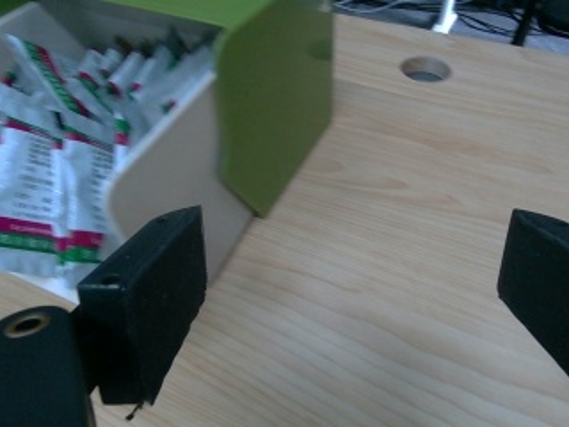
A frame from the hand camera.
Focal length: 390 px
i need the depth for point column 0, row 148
about 19.6cm

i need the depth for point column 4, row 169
about 18.4cm

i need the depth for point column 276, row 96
about 22.0cm

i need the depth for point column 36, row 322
about 6.4cm

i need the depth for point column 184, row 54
about 21.9cm

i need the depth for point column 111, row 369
about 6.9cm

